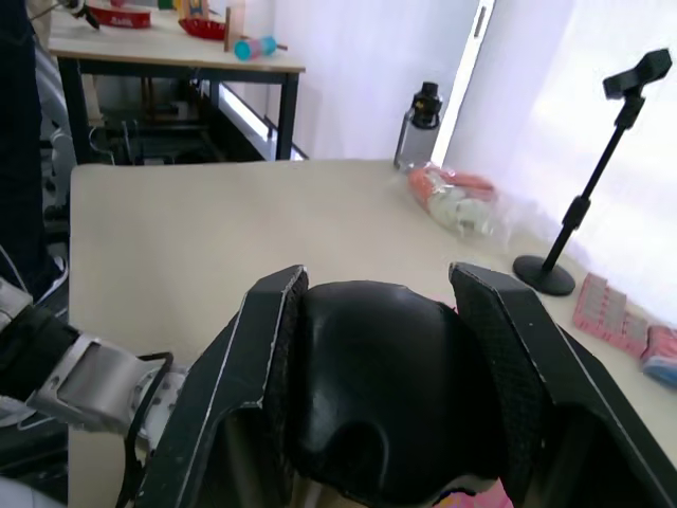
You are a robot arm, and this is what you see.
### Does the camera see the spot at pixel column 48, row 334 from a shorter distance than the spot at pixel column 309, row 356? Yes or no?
No

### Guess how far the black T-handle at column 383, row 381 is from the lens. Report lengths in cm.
6.9 centimetres

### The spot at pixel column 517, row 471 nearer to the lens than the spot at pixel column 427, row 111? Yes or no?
Yes

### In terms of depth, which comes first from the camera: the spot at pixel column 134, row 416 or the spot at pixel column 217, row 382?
The spot at pixel column 217, row 382

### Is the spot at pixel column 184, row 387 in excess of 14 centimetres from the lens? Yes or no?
No

